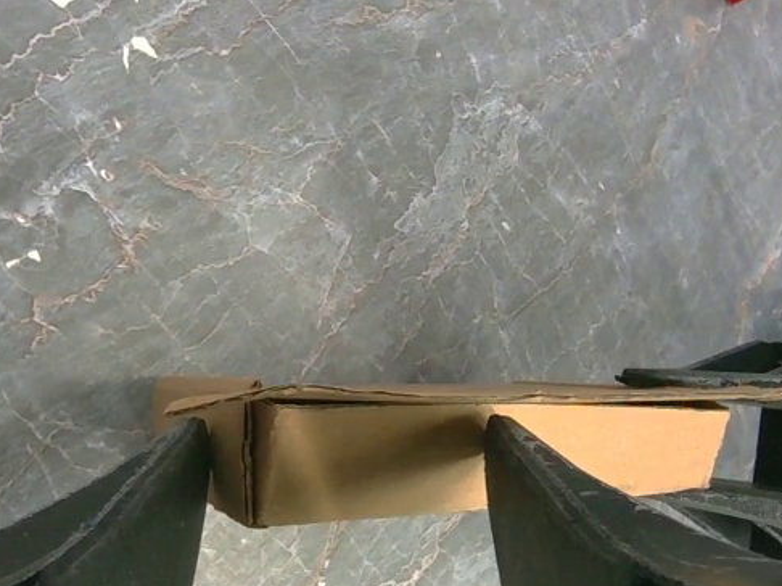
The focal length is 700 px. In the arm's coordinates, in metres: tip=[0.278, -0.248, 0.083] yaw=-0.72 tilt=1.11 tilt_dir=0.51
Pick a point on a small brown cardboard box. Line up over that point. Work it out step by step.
Small brown cardboard box: pixel (330, 451)
Going straight down, the gripper lands at: (344, 434)
Offset right in the image ≈ -0.009 m
Offset up in the image ≈ -0.004 m
Image right, in the arm's axes = (cos(yaw), sin(yaw)) = (cos(-0.72), sin(-0.72)) = (0.752, -0.659)
Image up, in the arm's axes = (-sin(yaw), cos(yaw)) = (0.659, 0.752)
Move = offset right × image right + offset up × image up = -0.009 × (0.752, -0.659) + (-0.004) × (0.659, 0.752) = (-0.009, 0.003) m
Goal = tip + move = (0.278, -0.248) + (-0.009, 0.003) = (0.269, -0.245) m
Length of the move = √((-0.009)² + 0.003²) = 0.009 m
Lined up before moving (within 0.02 m)? 0.009 < 0.02, so yes
